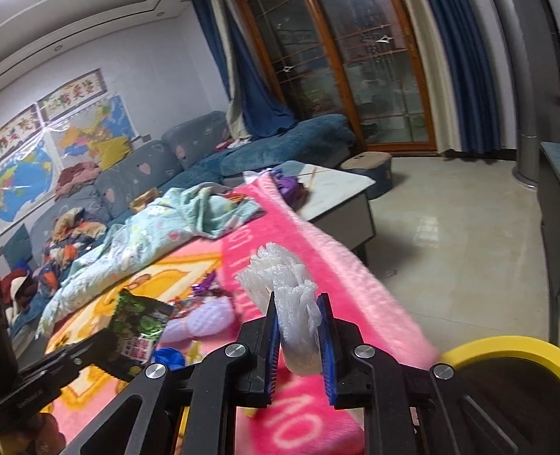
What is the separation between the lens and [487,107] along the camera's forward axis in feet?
4.078

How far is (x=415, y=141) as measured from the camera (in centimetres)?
207.8

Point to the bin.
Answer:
[547, 353]

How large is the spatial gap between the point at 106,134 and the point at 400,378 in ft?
10.654

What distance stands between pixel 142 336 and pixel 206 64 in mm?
3599

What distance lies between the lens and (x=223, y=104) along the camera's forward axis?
308.8 centimetres

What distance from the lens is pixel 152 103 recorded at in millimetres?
2694

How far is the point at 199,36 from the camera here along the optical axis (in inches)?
102.51

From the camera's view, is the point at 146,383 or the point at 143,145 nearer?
the point at 146,383

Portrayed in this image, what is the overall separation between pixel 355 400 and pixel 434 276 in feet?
3.489

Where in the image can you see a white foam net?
[288,294]

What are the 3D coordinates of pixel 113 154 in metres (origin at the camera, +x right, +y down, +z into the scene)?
(-1.878, -0.823, 2.396)

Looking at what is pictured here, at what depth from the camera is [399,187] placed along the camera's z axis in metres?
1.642

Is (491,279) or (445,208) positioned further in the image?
(445,208)

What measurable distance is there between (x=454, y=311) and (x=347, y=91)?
2142 mm

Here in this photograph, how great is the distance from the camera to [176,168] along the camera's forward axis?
8.835ft

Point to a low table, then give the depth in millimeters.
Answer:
(344, 188), 915 millimeters

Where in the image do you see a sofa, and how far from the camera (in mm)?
[153, 166], 2491 mm

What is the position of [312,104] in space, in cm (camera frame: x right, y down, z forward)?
(33.0, -132.7, 256.0)

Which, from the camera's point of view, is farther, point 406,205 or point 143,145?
point 143,145

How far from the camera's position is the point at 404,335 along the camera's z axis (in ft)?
0.724
